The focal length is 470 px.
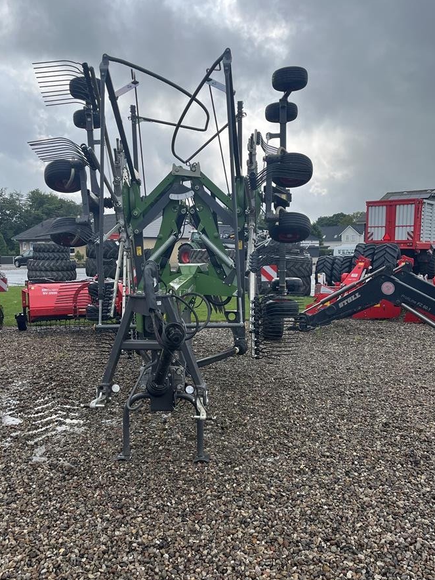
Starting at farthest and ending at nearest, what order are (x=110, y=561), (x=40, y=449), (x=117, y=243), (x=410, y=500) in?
1. (x=117, y=243)
2. (x=40, y=449)
3. (x=410, y=500)
4. (x=110, y=561)

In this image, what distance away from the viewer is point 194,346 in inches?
296

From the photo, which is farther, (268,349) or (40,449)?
(268,349)

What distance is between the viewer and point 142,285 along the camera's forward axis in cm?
523

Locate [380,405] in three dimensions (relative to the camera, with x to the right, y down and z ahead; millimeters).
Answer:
(1650, 1170, 4756)

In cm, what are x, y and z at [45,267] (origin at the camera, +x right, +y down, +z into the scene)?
(-378, -50, 1021)

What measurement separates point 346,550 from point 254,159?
4.20 m

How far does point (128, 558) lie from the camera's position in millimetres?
2371

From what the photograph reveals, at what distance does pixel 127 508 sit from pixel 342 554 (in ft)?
4.15

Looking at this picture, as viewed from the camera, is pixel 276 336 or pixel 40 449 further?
pixel 276 336

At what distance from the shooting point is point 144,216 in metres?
5.47

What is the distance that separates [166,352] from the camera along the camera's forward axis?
3129 mm

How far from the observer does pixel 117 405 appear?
467 cm

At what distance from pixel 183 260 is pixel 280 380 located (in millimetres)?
1907

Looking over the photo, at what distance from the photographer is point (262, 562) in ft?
7.74

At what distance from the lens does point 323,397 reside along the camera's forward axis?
5.00 meters

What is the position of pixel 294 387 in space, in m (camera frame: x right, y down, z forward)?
(0.89, 1.12, 5.36)

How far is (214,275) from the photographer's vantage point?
5.45 metres

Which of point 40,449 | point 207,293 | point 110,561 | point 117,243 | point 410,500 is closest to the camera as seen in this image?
point 110,561

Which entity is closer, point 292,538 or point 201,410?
point 292,538

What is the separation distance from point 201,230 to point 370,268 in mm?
6087

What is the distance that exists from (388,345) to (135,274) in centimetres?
448

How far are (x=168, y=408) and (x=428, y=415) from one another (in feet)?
8.45
